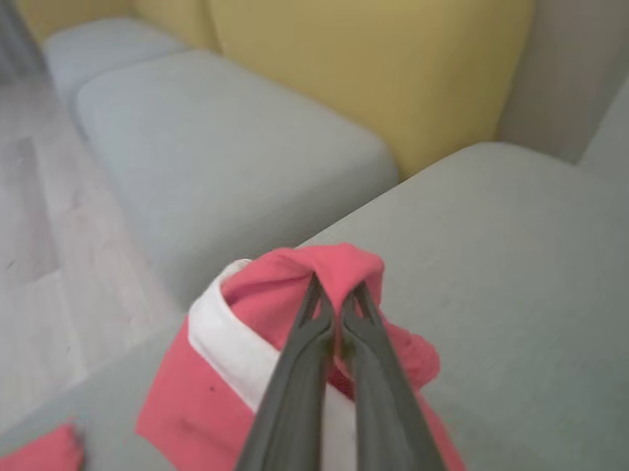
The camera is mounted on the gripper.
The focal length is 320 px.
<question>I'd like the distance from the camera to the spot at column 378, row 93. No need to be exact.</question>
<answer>about 78 cm</answer>
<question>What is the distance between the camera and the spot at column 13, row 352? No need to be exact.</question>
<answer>about 84 cm</answer>
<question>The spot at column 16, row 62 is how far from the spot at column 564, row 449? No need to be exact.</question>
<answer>about 385 cm</answer>
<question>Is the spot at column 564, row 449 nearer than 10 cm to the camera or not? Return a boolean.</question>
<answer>false</answer>
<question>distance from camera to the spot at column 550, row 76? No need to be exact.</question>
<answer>about 73 cm</answer>
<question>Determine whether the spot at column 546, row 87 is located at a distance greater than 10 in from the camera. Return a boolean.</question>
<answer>true</answer>
